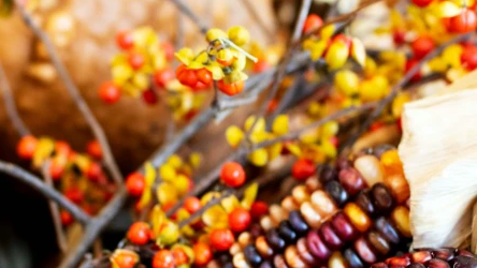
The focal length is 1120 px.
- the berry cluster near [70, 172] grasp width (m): 0.034
